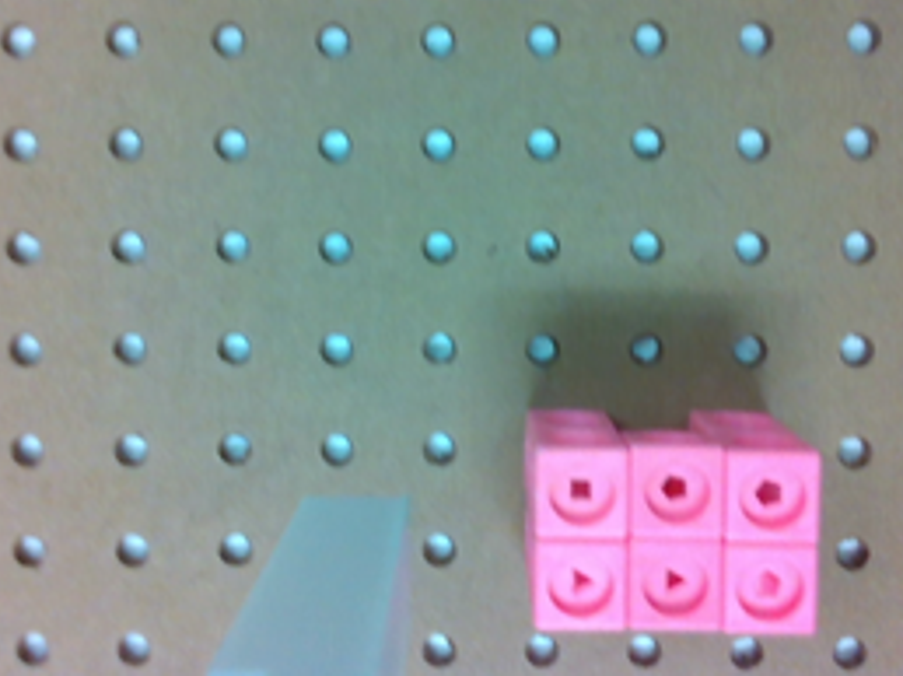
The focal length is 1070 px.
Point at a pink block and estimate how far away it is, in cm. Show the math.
Location: (771, 597)
Edges: (726, 590), (817, 590)
Span in the image = 817 - 726 = 91 px
Real span: about 1.8 cm
Depth = focal length * real span / span in the image = 1070 * 1.8 / 91 = 21.2 cm
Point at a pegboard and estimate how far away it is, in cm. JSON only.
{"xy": [715, 61], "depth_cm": 25.7}
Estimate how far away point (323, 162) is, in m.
0.260
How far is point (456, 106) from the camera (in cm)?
25.8
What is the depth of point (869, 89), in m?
0.257
